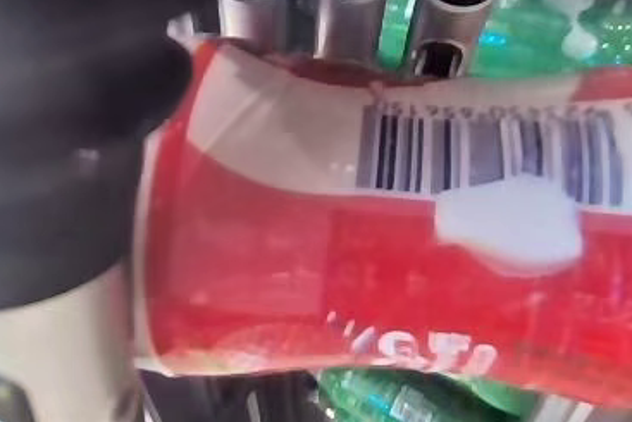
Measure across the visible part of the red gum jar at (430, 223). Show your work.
Actual size ≈ 5.1 cm
Edges: (420, 366), (441, 81)
Apparent size = √((441 − 420)² + (366 − 81)²) = 286 px
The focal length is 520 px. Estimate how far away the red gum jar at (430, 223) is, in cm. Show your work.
Distance from the camera = focal length × actual size / apparent size = 520 × 5.1 / 286 = 9.3 cm
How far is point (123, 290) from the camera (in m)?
0.07
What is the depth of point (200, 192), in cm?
8.6
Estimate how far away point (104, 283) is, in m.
0.07
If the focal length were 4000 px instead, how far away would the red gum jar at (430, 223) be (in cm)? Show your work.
Distance from the camera = focal length × actual size / apparent size = 4000 × 5.1 / 286 = 71.3 cm
